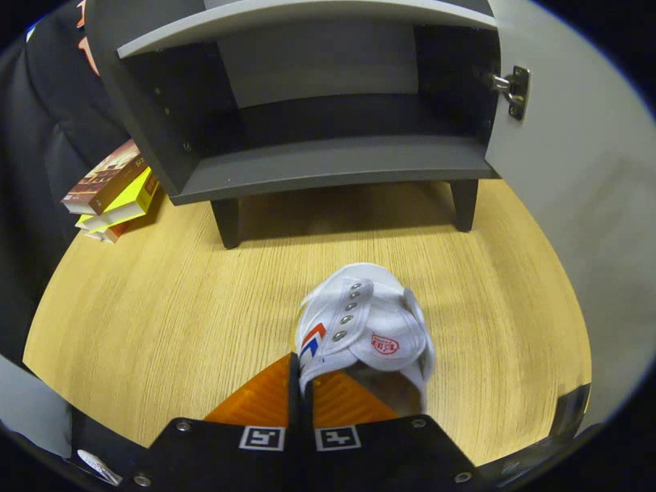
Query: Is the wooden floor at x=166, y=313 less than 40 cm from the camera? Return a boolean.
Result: True
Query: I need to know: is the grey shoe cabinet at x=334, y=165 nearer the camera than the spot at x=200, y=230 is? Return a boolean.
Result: True
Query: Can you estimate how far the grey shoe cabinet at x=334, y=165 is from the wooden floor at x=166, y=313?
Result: 27.2 cm.
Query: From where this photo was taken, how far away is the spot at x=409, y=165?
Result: 22.5 cm.
